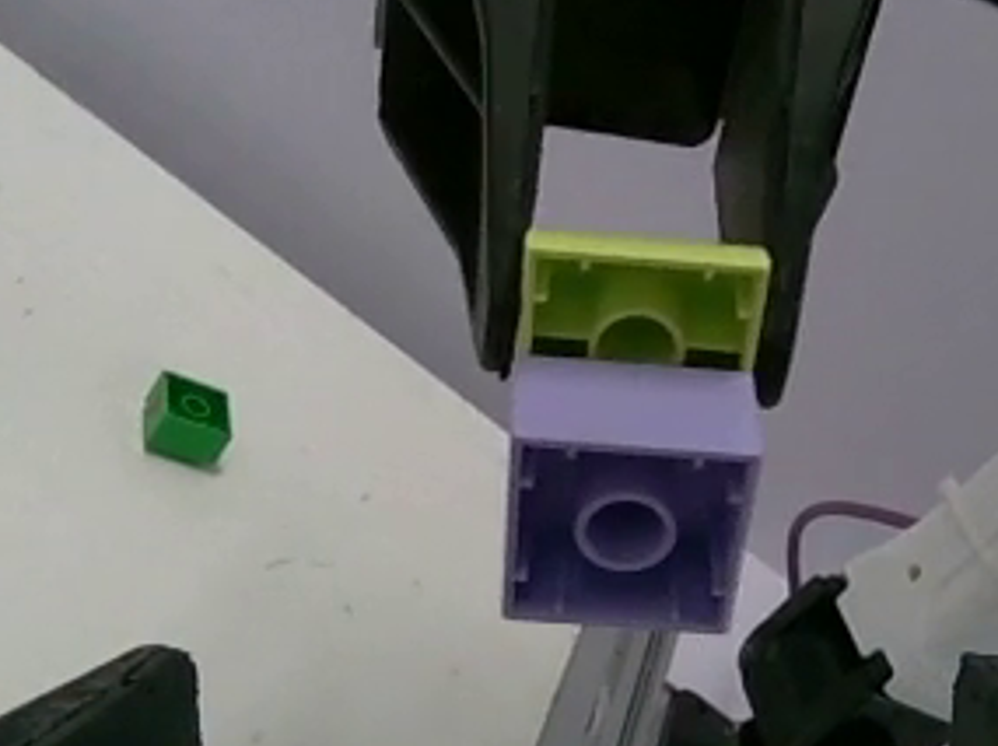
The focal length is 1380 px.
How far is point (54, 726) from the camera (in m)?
0.116
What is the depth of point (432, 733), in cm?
58.9
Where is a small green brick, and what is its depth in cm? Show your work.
Pixel: (187, 415)
Edge pixels: (144, 407), (230, 435)
Apparent size = √((230 − 144)² + (435 − 407)²) = 90 px
Real size ≈ 3.9 cm
Depth = focal length × real size ÷ apparent size = 1380 × 3.9 ÷ 90 = 59.8 cm
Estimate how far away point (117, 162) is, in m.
0.748
